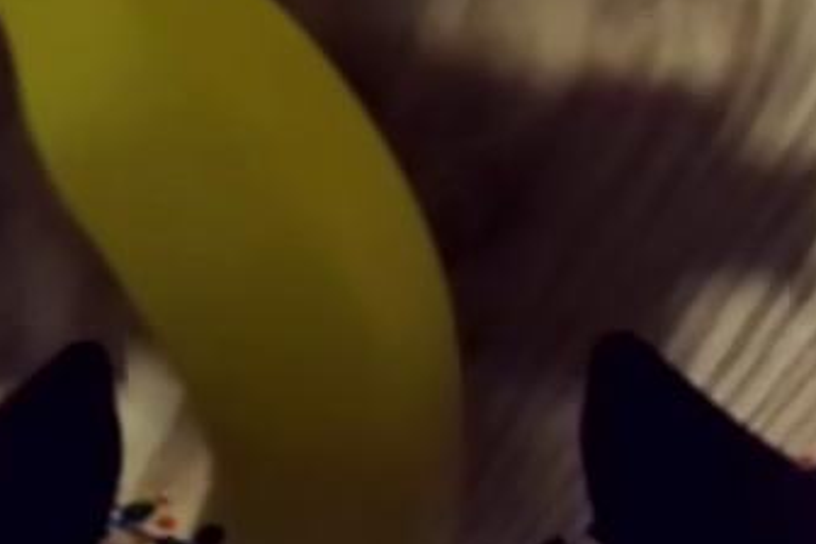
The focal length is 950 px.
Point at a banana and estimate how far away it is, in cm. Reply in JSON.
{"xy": [229, 180], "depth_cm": 9.3}
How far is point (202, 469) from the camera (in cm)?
15.2
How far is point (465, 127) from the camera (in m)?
0.12
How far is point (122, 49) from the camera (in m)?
0.09
